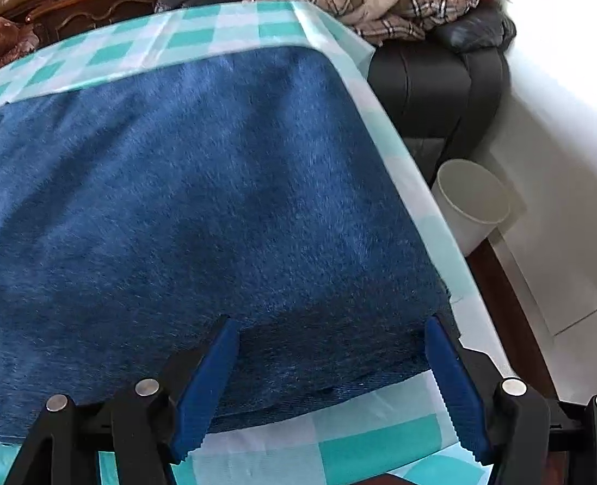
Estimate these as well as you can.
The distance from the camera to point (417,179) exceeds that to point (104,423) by 0.15m.
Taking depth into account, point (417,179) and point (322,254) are 0.12m apart.
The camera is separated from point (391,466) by 0.12m.
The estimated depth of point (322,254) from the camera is 0.14m.
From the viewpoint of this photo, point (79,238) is 0.14m away.
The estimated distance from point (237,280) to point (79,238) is 0.09m.
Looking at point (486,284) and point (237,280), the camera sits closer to point (237,280).
